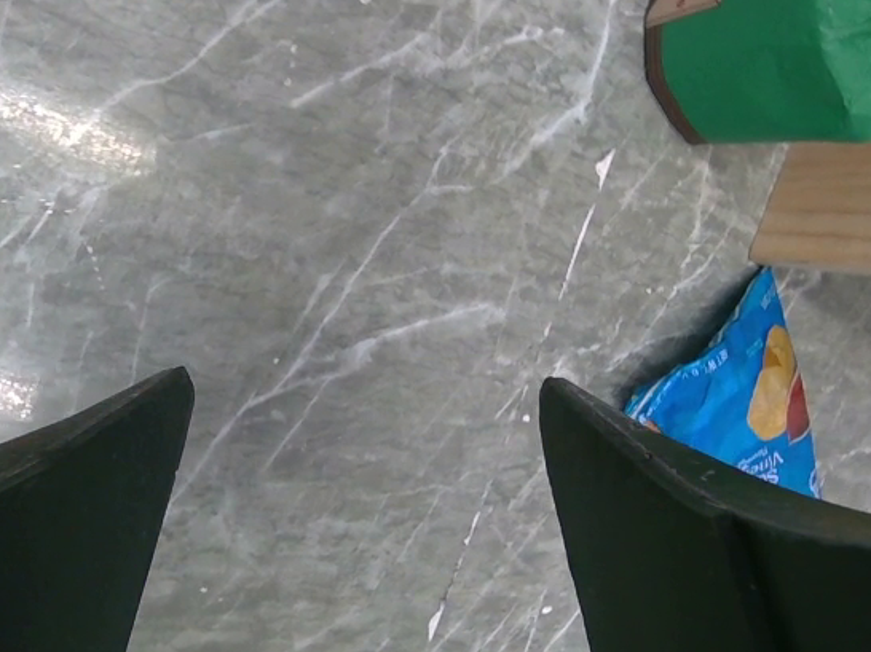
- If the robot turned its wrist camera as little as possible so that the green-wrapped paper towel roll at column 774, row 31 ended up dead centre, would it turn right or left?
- right
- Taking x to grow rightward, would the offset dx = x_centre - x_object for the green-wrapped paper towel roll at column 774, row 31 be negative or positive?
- negative
